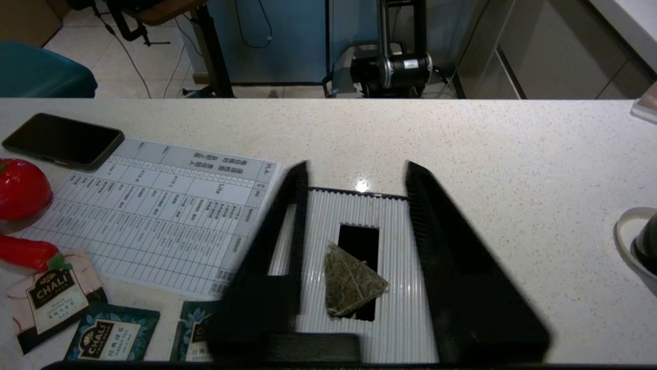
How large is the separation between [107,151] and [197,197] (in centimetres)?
17.1

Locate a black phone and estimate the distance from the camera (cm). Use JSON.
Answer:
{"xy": [62, 140], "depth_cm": 51.3}

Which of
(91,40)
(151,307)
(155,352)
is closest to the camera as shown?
(155,352)

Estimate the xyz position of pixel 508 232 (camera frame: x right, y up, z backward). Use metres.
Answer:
(0.224, -0.054, -0.415)

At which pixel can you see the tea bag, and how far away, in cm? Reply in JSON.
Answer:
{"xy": [351, 283], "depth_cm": 23.2}

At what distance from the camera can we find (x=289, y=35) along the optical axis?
1.75m

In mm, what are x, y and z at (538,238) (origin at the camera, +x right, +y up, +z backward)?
(258, -62, -410)

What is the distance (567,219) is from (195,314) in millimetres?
468

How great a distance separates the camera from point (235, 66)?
6.305ft

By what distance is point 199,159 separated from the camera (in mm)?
505

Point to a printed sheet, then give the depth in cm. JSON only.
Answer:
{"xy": [154, 205], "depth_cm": 45.6}

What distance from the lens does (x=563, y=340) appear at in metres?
0.35

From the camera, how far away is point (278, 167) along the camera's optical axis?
49.3 centimetres

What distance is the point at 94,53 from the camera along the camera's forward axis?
2.20m

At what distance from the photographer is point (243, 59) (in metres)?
1.89

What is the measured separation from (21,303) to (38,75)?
97.7 cm

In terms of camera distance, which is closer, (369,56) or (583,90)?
(583,90)

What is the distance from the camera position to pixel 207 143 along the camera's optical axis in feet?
1.72

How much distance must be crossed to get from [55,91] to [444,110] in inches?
44.81

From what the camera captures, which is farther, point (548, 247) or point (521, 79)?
point (521, 79)
